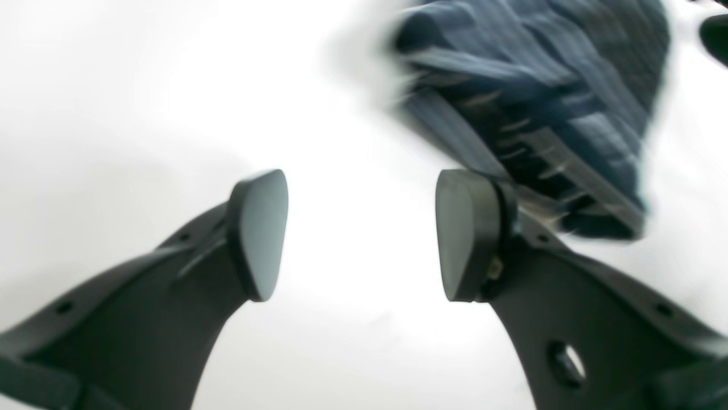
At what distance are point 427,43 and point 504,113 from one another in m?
0.083

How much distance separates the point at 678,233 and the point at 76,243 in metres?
0.477

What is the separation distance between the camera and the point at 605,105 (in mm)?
266

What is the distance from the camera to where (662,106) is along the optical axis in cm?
28.8

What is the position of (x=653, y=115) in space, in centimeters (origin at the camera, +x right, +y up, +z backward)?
(26.5, 8.7, -28.5)

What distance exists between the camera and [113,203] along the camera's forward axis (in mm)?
199

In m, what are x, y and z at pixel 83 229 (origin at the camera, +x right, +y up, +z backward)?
(-0.182, -0.014, -0.194)

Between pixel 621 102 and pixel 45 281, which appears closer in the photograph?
pixel 45 281

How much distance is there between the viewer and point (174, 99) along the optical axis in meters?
0.215

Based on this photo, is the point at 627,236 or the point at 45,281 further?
the point at 627,236

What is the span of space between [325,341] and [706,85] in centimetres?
43.5

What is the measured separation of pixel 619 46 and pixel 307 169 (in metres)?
0.306

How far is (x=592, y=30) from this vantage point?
0.913ft

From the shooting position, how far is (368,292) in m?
0.221

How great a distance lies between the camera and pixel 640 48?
287 millimetres

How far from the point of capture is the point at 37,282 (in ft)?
0.609

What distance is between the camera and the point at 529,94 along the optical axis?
0.245m

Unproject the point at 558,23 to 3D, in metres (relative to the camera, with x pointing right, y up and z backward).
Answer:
(0.168, 0.165, -0.273)

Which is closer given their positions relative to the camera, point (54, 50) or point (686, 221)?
point (54, 50)

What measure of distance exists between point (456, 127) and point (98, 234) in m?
0.261

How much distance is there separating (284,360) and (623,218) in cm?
28.7
